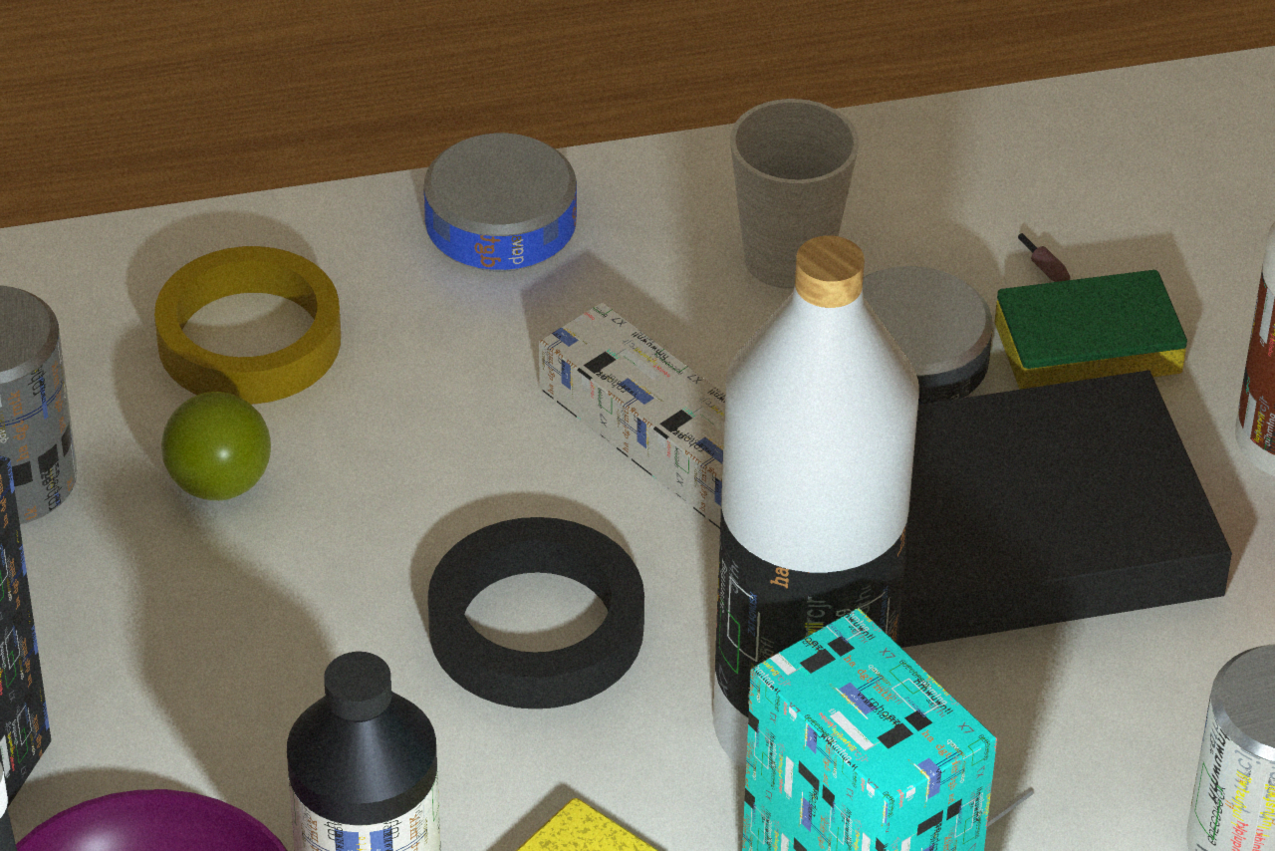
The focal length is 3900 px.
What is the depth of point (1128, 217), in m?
2.207
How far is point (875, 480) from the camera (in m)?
1.767
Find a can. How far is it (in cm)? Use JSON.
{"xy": [500, 201], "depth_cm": 215.8}
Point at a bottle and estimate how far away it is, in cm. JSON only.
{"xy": [811, 476], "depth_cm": 175.6}
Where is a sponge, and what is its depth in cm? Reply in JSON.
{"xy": [1090, 329], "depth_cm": 210.5}
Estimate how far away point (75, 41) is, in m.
3.268
